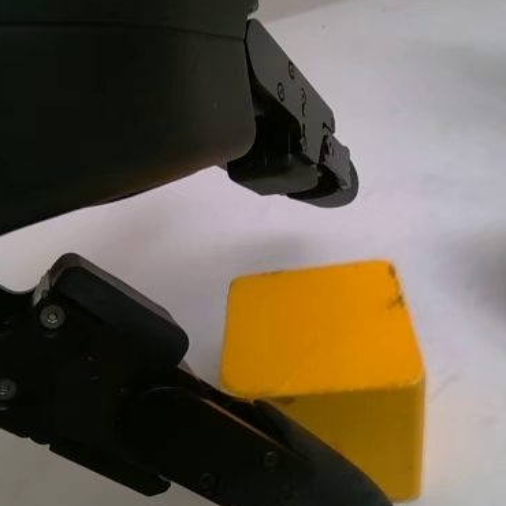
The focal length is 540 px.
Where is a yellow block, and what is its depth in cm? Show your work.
Pixel: (322, 342)
Edges: (223, 380), (423, 380)
Span in pixels = 423 - 223 = 200 px
True span ~ 4.6 cm
Distance from the camera = focal length * true span / span in pixels = 540 * 4.6 / 200 = 12.4 cm
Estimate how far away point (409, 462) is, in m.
0.135
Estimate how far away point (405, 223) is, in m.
0.241
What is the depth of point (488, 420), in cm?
15.8
